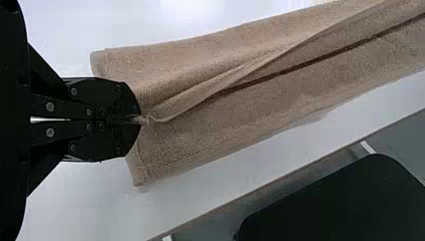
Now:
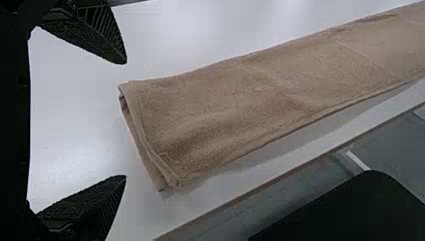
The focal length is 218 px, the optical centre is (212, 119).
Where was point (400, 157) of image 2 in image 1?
[406, 140]
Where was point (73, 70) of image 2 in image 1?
[65, 36]
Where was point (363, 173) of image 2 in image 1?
[368, 156]
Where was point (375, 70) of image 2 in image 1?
[411, 50]
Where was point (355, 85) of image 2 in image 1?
[386, 68]
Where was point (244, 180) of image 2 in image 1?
[255, 173]
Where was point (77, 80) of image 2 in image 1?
[70, 48]
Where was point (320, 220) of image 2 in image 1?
[321, 201]
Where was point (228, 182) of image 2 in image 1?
[237, 175]
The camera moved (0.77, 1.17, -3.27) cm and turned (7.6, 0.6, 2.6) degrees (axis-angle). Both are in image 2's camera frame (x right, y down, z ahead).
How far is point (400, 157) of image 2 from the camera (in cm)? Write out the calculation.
Match in image 1: (406, 140)
Lens distortion: small
Corrected for the turn = (406, 140) rotated by (-7.6, -0.6, -2.6) degrees = (407, 160)
Shift in x = 407 - 400 = 7 px, too small to triangulate
Depth by eye: about 112.4 cm
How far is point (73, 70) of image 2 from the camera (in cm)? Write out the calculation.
Match in image 1: (65, 36)
Lens distortion: small
Corrected for the turn = (65, 36) rotated by (-7.6, -0.6, -2.6) degrees = (64, 74)
Shift in x = 64 - 73 = -9 px, too small to triangulate
Depth by eye: about 36.9 cm
